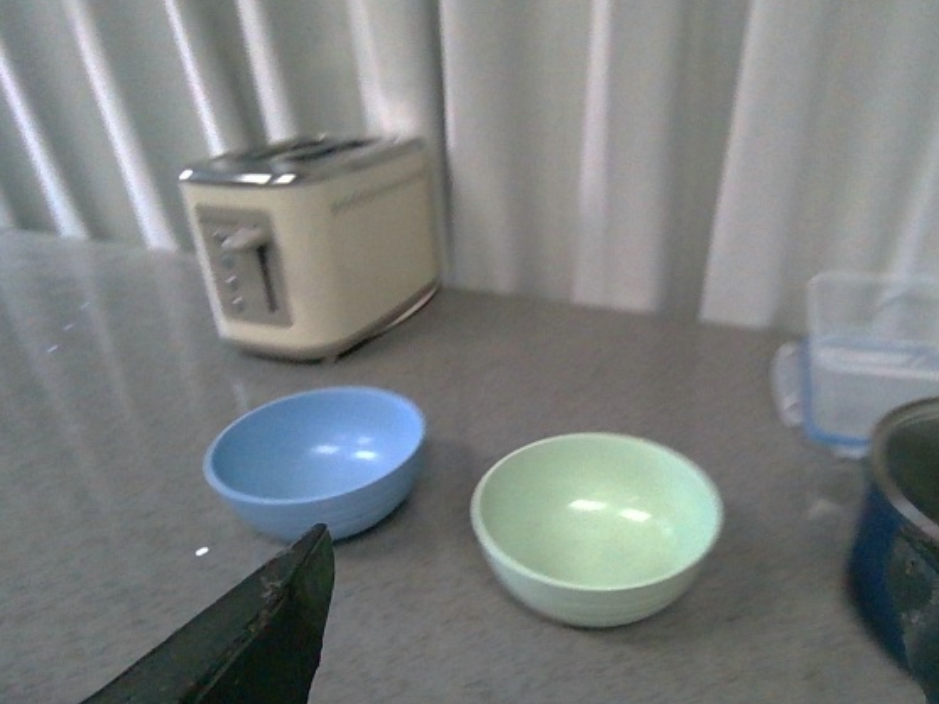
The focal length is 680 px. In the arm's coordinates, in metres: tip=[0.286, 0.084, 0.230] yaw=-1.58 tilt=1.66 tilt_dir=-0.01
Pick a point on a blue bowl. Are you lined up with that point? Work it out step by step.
Blue bowl: at (318, 461)
Where the gripper would land if lowered straight down: below the picture
Offset right in the picture ~ -0.176 m
Offset up in the picture ~ 0.335 m
Picture right, in the arm's axes = (cos(yaw), sin(yaw)) = (cos(-1.58), sin(-1.58)) = (-0.009, -1.000)
Picture up, in the arm's axes = (-sin(yaw), cos(yaw)) = (1.000, -0.009)
Move = offset right * picture right + offset up * picture up = -0.176 * (-0.009, -1.000) + 0.335 * (1.000, -0.009) = (0.337, 0.173) m
New position = tip + move = (0.286, 0.084) + (0.337, 0.173) = (0.623, 0.257) m
Length of the move = sqrt(0.337**2 + 0.173**2) = 0.379 m
Lined up (within 0.02 m)? 0.379 >= 0.02, so no
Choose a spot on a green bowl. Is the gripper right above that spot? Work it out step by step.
Green bowl: at (595, 525)
Where the gripper would land if lowered straight down: below the picture
Offset right in the picture ~ 0.018 m
Offset up in the picture ~ 0.267 m
Picture right, in the arm's axes = (cos(yaw), sin(yaw)) = (cos(-1.58), sin(-1.58)) = (-0.009, -1.000)
Picture up, in the arm's axes = (-sin(yaw), cos(yaw)) = (1.000, -0.009)
Move = offset right * picture right + offset up * picture up = 0.018 * (-0.009, -1.000) + 0.267 * (1.000, -0.009) = (0.267, -0.020) m
New position = tip + move = (0.286, 0.084) + (0.267, -0.020) = (0.553, 0.064) m
Length of the move = sqrt(0.267**2 + (-0.020)**2) = 0.268 m
Lined up (within 0.02 m)? 0.268 >= 0.02, so no
